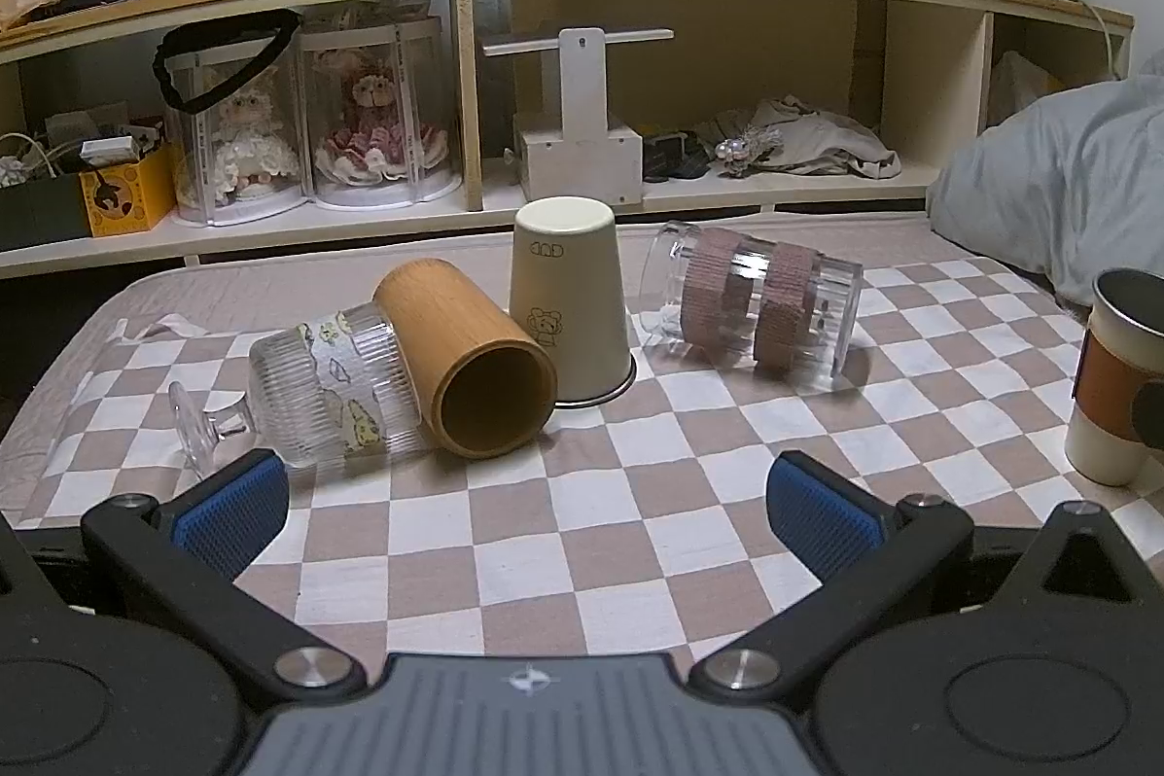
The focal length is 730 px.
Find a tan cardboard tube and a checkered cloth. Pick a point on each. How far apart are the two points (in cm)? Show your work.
Tan cardboard tube: pixel (456, 316), depth: about 38.4 cm
Checkered cloth: pixel (623, 531), depth: about 32.6 cm
Difference across the image: about 12.9 cm
Depth difference = 38.4 - 32.6 = 5.8 cm
Straight-line distance = sqrt(difference across the image^2 + depth difference^2) = sqrt(12.9^2 + 5.8^2) = 14.1 cm
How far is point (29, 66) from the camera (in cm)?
88.7
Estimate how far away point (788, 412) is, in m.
0.401
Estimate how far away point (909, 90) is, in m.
0.997
